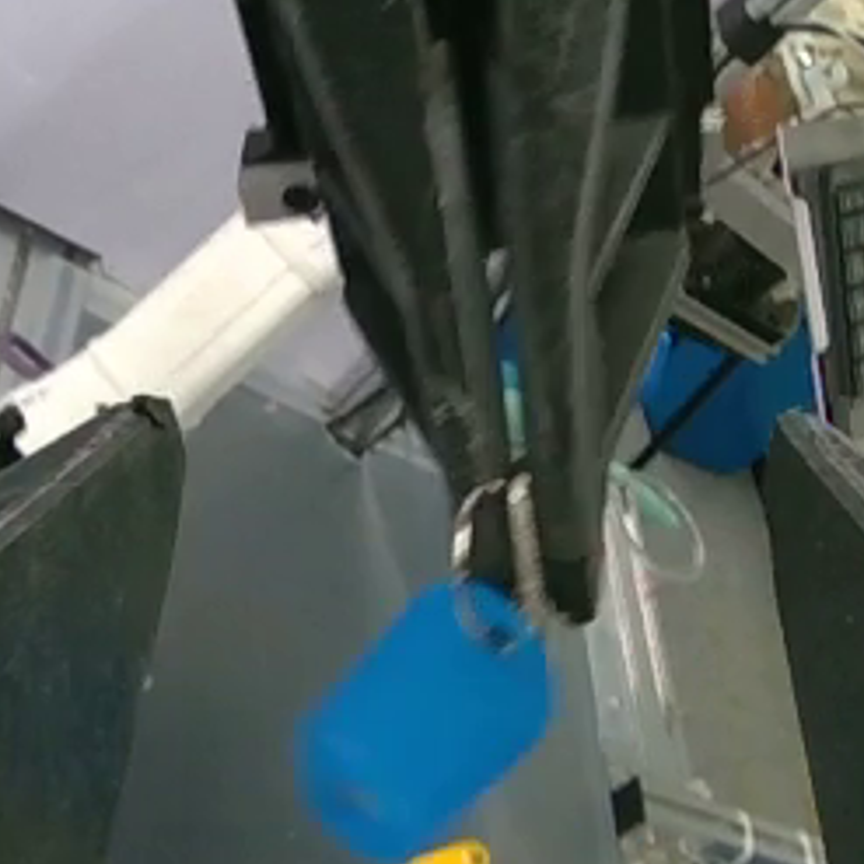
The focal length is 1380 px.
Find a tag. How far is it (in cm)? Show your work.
Pixel: (435, 715)
Endpoints: (361, 662), (493, 782)
Size in pixels = √((493 - 361)² + (782 - 662)²) = 178 px
Physical size ≈ 2.1 cm
Distance = focal length · physical size / size in pixels = 1380 · 2.1 / 178 = 16.3 cm
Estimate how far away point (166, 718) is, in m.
0.718
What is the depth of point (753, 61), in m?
0.785
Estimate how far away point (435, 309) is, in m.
0.165
